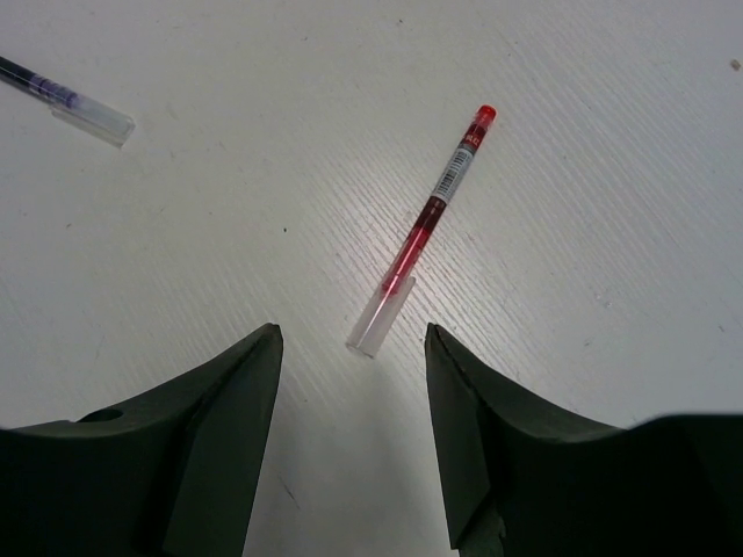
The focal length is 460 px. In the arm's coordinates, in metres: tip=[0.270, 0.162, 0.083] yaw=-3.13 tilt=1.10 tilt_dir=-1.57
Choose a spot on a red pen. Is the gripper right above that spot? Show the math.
Red pen: at (367, 335)
Spot straight below the gripper: (355, 351)
Offset right in the picture ≈ 0.006 m
Offset up in the picture ≈ 0.007 m
Picture right, in the arm's axes = (cos(yaw), sin(yaw)) = (cos(-3.13), sin(-3.13)) = (-1.000, -0.012)
Picture up, in the arm's axes = (-sin(yaw), cos(yaw)) = (0.012, -1.000)
Move = offset right × picture right + offset up × picture up = 0.006 × (-1.000, -0.012) + 0.007 × (0.012, -1.000) = (-0.006, -0.007) m
New position = tip + move = (0.270, 0.162) + (-0.006, -0.007) = (0.264, 0.155) m
Length of the move = √((-0.006)² + (-0.007)²) = 0.009 m
Lined up (within 0.02 m)? 0.009 < 0.02, so yes
